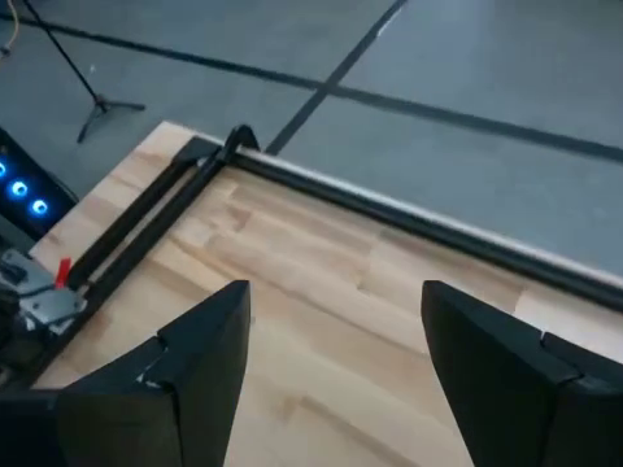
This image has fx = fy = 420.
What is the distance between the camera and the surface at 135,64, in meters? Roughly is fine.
2.74
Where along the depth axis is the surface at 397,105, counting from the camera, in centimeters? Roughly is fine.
200
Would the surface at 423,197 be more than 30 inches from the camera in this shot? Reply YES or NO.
YES.
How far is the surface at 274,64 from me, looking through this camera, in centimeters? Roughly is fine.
242
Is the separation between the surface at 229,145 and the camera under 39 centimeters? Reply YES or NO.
NO.
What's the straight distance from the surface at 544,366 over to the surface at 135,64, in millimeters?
3138
